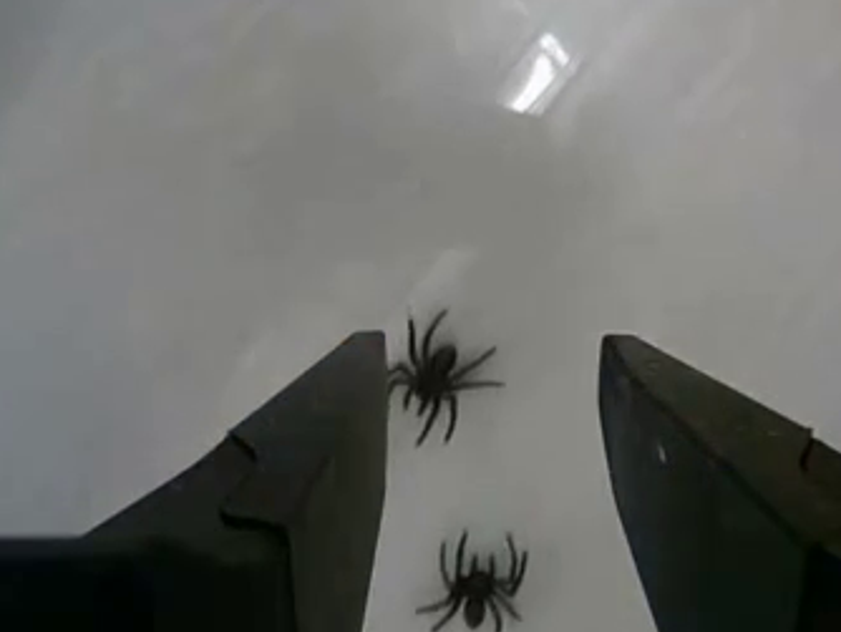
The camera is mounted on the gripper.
| Euclidean distance to the black toy spider near (429, 378) from fingertips (cm) | 10.6 |
